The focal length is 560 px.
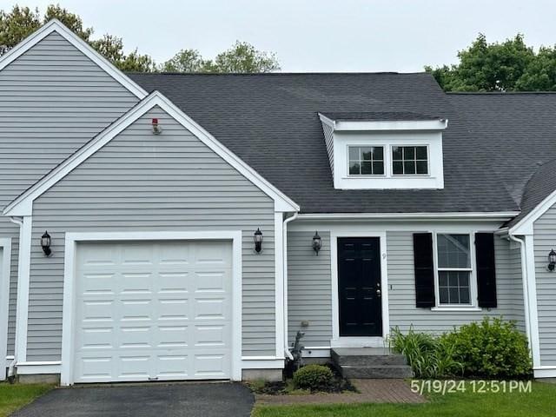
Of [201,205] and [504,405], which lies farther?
[201,205]

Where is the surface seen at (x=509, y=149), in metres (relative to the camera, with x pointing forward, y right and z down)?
(13.45, 5.55, -1.41)

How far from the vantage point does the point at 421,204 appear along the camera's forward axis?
1105 centimetres

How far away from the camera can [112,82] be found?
1127cm

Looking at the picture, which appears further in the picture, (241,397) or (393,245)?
(393,245)

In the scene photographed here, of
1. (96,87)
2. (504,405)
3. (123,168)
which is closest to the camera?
(504,405)

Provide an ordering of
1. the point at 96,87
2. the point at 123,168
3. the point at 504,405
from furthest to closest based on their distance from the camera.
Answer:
the point at 96,87 → the point at 123,168 → the point at 504,405

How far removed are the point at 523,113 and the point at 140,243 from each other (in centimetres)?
1105

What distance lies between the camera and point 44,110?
10.9 meters

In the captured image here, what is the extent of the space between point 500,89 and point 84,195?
26.4m

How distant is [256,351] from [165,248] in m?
2.31

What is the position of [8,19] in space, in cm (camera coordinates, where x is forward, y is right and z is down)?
(2709, -1302, -912)

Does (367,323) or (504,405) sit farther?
(367,323)

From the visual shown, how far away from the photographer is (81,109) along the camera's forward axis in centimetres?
1102

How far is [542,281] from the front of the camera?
10148mm

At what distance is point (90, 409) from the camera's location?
297 inches

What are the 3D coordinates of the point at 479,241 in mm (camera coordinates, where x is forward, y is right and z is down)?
(10898, 3905, 633)

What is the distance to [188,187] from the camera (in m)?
9.53

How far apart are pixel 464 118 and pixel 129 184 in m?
9.10

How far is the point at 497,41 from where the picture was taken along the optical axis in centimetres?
3050

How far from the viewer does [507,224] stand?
35.7ft

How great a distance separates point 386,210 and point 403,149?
5.58ft

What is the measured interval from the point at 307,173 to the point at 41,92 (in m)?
5.54
